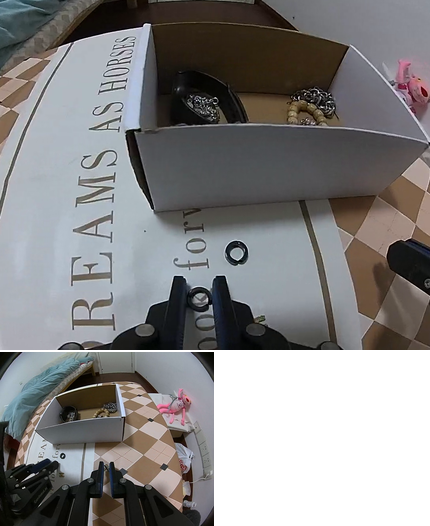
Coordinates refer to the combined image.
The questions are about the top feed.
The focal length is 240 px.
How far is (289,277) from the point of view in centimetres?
12.6

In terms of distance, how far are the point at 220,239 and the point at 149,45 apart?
12.8 cm

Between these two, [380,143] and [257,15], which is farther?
[257,15]

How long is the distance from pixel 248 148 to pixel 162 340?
8.2cm

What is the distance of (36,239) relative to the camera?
123mm

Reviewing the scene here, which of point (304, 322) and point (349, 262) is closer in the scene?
point (304, 322)

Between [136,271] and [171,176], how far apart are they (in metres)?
0.057

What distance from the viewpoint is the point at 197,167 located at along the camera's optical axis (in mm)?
109

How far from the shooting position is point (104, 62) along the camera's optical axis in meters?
0.242

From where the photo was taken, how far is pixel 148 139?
0.089 metres

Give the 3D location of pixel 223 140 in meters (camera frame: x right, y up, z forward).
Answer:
(0.003, 0.014, 0.095)

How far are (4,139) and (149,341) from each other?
9.20 inches

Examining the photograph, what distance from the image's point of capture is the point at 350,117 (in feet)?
0.637

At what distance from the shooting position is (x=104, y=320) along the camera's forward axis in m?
0.102

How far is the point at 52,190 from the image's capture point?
14.3 cm

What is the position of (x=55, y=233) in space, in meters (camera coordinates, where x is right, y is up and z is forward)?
(-0.101, -0.033, 0.127)

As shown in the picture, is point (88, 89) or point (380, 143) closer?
point (380, 143)
